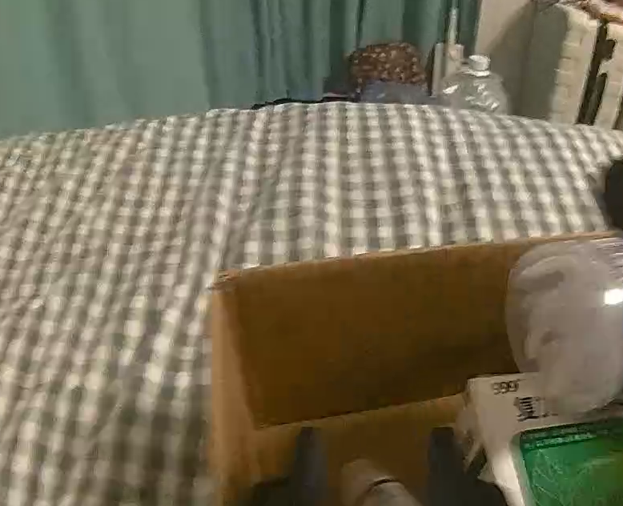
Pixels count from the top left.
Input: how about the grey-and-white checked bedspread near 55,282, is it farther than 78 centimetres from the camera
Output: Nope
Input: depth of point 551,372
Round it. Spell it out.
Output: Fourteen centimetres
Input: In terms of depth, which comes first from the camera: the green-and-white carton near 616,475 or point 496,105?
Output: The green-and-white carton near 616,475
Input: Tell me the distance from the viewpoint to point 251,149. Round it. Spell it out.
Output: Forty-three centimetres
